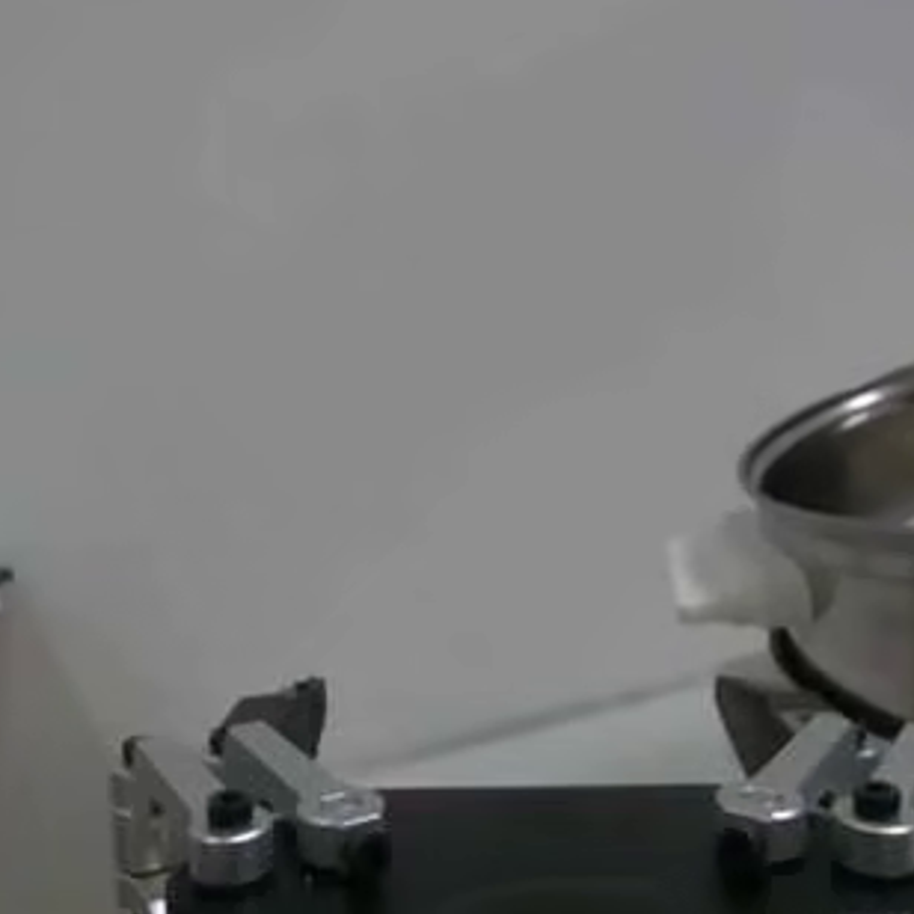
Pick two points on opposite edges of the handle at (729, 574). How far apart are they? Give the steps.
Real size ≈ 4.7 cm
Edges: (671, 584), (794, 564)
Size in the image = √((794 − 671)² + (584 − 564)²) = 125 px
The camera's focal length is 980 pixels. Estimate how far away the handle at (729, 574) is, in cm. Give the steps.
Depth = focal length × real size ÷ size in the image = 980 × 4.7 ÷ 125 = 36.8 cm
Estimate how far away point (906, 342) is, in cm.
65.7
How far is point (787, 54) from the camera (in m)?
0.623
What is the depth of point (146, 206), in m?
0.663
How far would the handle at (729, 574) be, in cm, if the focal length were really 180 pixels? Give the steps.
Depth = focal length × real size ÷ size in the image = 180 × 4.7 ÷ 125 = 6.8 cm
